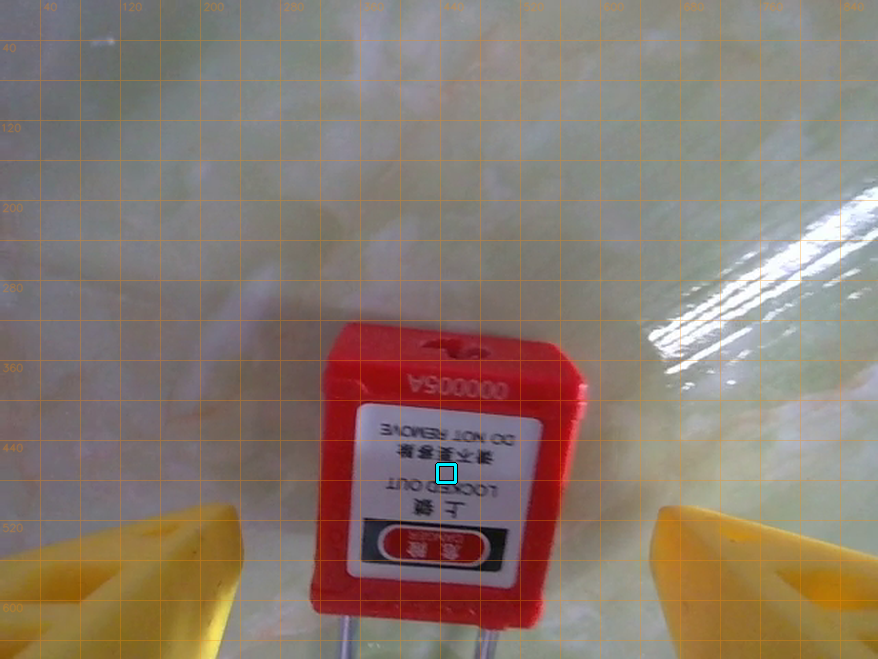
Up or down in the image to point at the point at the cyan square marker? Up
